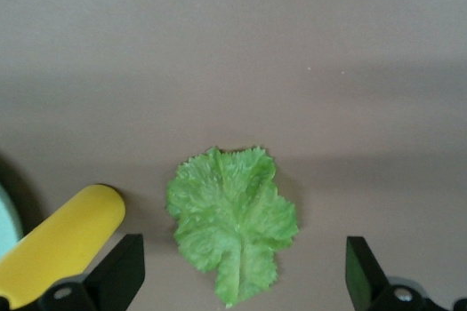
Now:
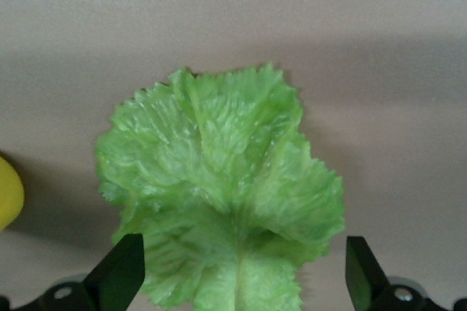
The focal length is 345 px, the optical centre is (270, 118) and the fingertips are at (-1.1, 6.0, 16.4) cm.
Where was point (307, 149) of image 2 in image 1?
[276, 190]
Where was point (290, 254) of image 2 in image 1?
[270, 246]
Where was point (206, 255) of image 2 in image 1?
[224, 245]
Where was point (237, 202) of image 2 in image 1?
[241, 216]
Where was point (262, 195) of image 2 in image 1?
[254, 213]
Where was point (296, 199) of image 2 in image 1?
[271, 215]
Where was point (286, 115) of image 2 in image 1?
[267, 171]
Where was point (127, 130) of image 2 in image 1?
[184, 178]
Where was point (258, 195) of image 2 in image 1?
[252, 213]
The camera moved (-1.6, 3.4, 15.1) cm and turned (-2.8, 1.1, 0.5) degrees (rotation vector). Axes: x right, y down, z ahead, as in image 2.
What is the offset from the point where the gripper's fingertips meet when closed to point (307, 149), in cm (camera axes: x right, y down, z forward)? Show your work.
Match in image 1: (276, 190)
Lens distortion: small
Without the rotation = (276, 190) rotated by (2.8, -1.1, -0.5) degrees = (270, 173)
Parallax in x = 270 - 307 = -37 px
Pixels from centre = 270 - 270 = 0 px
Depth = (focal length * move right - pixels from centre * move ahead) / parallax = (345 * (-1.6) - 0 * 15.1) / (-37) = (-552 - 0) / (-37) = -552 / (-37) = 14.9 cm
Right of the camera = (x - centre x) * depth / focal length = (307 - 270) * 14.9 / 345 = 1.6 cm
Down from the camera = (y - centre y) * depth / focal length = (149 - 118) * 14.9 / 345 = 1.3 cm
From the fingertips = (right, down, depth) - fingertips = (1.6, 1.3, 14.9) - (-1.1, 6.0, 16.4) = (2.7, -4.7, -1.5) cm
If I closed now, would that point be between the fingertips? no
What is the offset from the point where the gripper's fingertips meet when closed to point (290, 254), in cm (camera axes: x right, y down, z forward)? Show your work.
Match in image 1: (270, 246)
Lens distortion: small
Without the rotation = (270, 246) rotated by (2.8, -1.1, -0.5) degrees = (264, 227)
Parallax in y = 227 - 254 = -27 px
Pixels from centre = 227 - 118 = 109 px
Depth = (focal length * move down - pixels from centre * move ahead) / parallax = (345 * 3.4 - 109 * 15.1) / (-27) = (1173 - 1645.9) / (-27) = -472.9 / (-27) = 17.5 cm
Right of the camera = (x - centre x) * depth / focal length = (290 - 270) * 17.5 / 345 = 1.0 cm
Down from the camera = (y - centre y) * depth / focal length = (254 - 118) * 17.5 / 345 = 6.9 cm
From the fingertips = (right, down, depth) - fingertips = (1.0, 6.9, 17.5) - (-1.1, 6.0, 16.4) = (2.1, 0.9, 1.1) cm
If I closed now, would that point be between the fingertips? maybe
